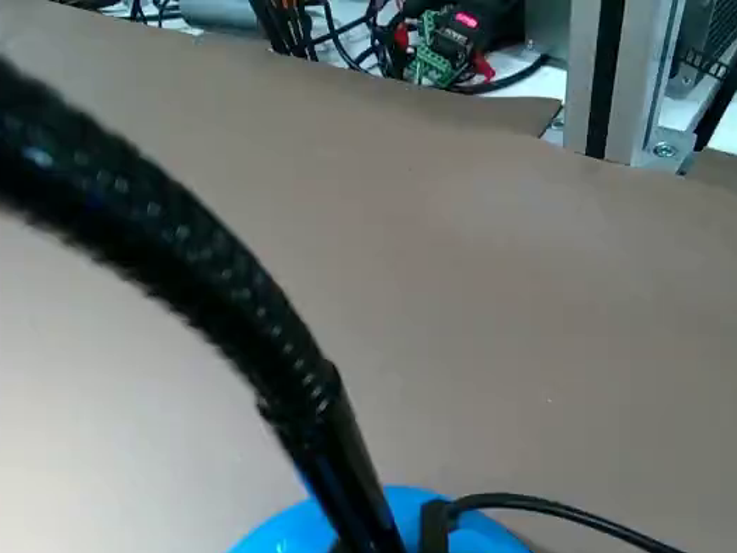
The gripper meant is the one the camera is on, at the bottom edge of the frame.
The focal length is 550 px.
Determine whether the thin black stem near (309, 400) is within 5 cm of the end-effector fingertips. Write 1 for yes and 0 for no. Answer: 0
